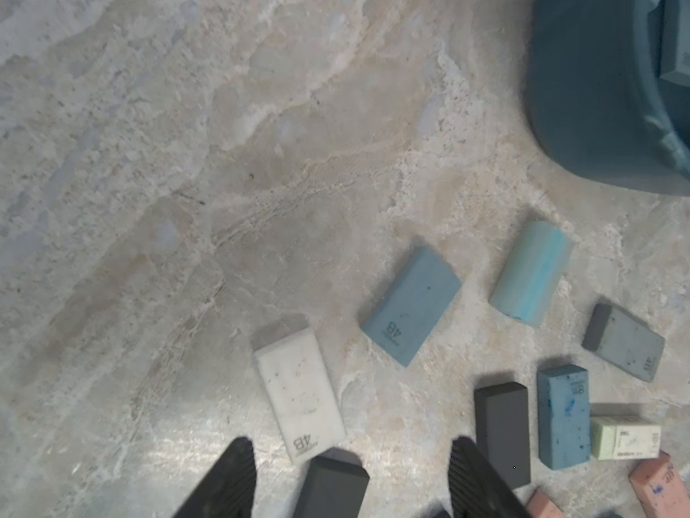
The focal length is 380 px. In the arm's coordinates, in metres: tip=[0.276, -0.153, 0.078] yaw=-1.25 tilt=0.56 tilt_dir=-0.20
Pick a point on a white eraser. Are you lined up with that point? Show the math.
White eraser: pixel (289, 361)
Going straight down, the gripper lands at: (311, 374)
Error right in the picture ≈ -0.009 m
Error up in the picture ≈ 0.005 m
Picture right, in the arm's axes = (cos(yaw), sin(yaw)) = (cos(-1.25), sin(-1.25)) = (0.315, -0.949)
Picture up, in the arm's axes = (-sin(yaw), cos(yaw)) = (0.949, 0.315)
Move = error right × picture right + error up × picture up = -0.009 × (0.315, -0.949) + 0.005 × (0.949, 0.315) = (0.002, 0.010) m
Target = tip + move = (0.276, -0.153) + (0.002, 0.010) = (0.278, -0.143) m
Distance to move = √(0.002² + 0.010²) = 0.010 m
Lined up (within 0.02 m)? 0.010 < 0.02, so yes
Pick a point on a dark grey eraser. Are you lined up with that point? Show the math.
Dark grey eraser: pixel (334, 486)
Going straight down, the gripper lands at: (311, 374)
Error right in the picture ≈ 0.010 m
Error up in the picture ≈ -0.045 m
Picture right, in the arm's axes = (cos(yaw), sin(yaw)) = (cos(-1.25), sin(-1.25)) = (0.315, -0.949)
Picture up, in the arm's axes = (-sin(yaw), cos(yaw)) = (0.949, 0.315)
Move = error right × picture right + error up × picture up = 0.010 × (0.315, -0.949) + (-0.045) × (0.949, 0.315) = (-0.040, -0.024) m
Target = tip + move = (0.276, -0.153) + (-0.040, -0.024) = (0.236, -0.177) m
Distance to move = √((-0.040)² + (-0.024)²) = 0.047 m
Lined up (within 0.02 m)? 0.047 ≥ 0.02, so no
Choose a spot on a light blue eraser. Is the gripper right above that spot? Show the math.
Light blue eraser: pixel (537, 260)
Going straight down, the gripper lands at: (311, 374)
Error right in the picture ≈ 0.105 m
Error up in the picture ≈ 0.040 m
Picture right, in the arm's axes = (cos(yaw), sin(yaw)) = (cos(-1.25), sin(-1.25)) = (0.315, -0.949)
Picture up, in the arm's axes = (-sin(yaw), cos(yaw)) = (0.949, 0.315)
Move = error right × picture right + error up × picture up = 0.105 × (0.315, -0.949) + 0.040 × (0.949, 0.315) = (0.071, -0.087) m
Target = tip + move = (0.276, -0.153) + (0.071, -0.087) = (0.347, -0.240) m
Distance to move = √(0.071² + (-0.087)²) = 0.112 m
Lined up (within 0.02 m)? 0.112 ≥ 0.02, so no
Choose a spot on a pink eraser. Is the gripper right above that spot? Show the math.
Pink eraser: pixel (657, 481)
Going straight down, the gripper lands at: (311, 374)
Error right in the picture ≈ 0.191 m
Error up in the picture ≈ -0.074 m
Picture right, in the arm's axes = (cos(yaw), sin(yaw)) = (cos(-1.25), sin(-1.25)) = (0.315, -0.949)
Picture up, in the arm's axes = (-sin(yaw), cos(yaw)) = (0.949, 0.315)
Move = error right × picture right + error up × picture up = 0.191 × (0.315, -0.949) + (-0.074) × (0.949, 0.315) = (-0.010, -0.205) m
Target = tip + move = (0.276, -0.153) + (-0.010, -0.205) = (0.266, -0.358) m
Distance to move = √((-0.010)² + (-0.205)²) = 0.205 m
Lined up (within 0.02 m)? 0.205 ≥ 0.02, so no
